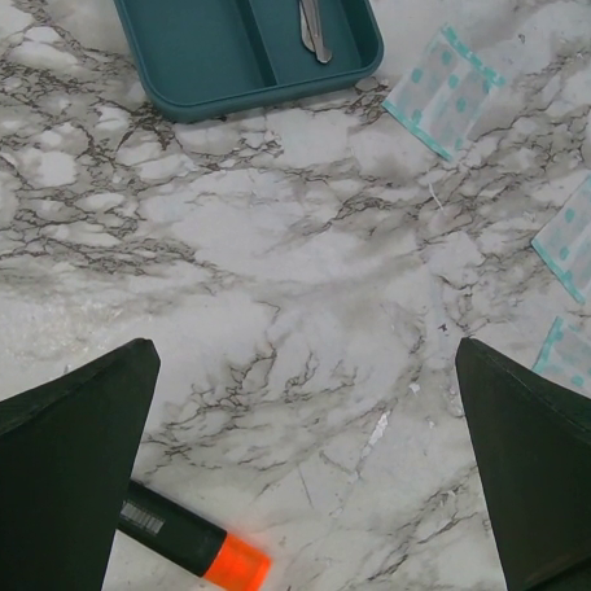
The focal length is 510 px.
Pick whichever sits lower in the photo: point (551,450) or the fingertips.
point (551,450)
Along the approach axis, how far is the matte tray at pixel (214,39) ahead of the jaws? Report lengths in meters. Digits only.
0.252
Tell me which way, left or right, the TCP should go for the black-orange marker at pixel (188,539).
left
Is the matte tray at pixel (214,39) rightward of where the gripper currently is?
no
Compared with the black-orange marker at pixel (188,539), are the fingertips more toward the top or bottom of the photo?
top
